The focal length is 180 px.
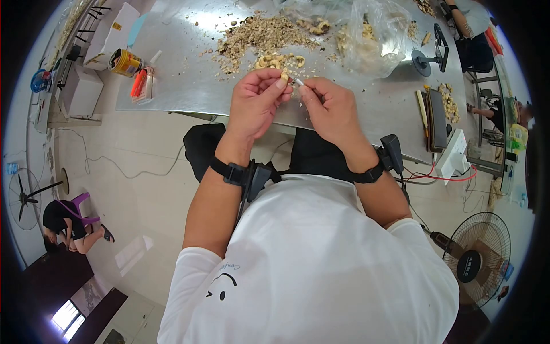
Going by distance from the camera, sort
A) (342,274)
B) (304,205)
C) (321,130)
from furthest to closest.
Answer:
(304,205)
(321,130)
(342,274)

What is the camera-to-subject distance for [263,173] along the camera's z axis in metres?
0.332

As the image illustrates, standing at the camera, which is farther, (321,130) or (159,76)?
(159,76)

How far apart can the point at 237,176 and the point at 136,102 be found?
34.4cm

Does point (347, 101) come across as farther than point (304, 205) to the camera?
No

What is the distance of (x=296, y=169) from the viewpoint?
0.462 m

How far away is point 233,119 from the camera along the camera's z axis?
279 mm

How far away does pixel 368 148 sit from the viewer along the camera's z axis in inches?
10.27

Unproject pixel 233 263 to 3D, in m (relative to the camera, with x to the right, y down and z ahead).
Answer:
(-0.053, 0.128, 0.212)

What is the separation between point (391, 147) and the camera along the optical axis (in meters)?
0.250

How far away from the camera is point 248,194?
33.2 cm

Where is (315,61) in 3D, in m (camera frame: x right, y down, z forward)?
(0.094, -0.236, 0.320)

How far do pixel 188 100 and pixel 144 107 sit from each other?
0.467 ft

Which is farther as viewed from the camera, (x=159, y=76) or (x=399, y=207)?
(x=159, y=76)

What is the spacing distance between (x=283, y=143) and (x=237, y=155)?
782 millimetres

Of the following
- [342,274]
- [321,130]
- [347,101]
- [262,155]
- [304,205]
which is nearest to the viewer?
[342,274]

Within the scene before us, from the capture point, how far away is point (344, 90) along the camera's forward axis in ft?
0.754

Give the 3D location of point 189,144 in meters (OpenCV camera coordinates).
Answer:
(-0.270, -0.083, 0.528)

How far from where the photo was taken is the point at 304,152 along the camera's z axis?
45.8 cm

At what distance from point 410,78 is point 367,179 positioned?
33.9cm

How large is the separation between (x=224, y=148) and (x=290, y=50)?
0.258 metres

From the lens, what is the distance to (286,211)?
0.281m

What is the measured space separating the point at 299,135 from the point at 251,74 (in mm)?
267
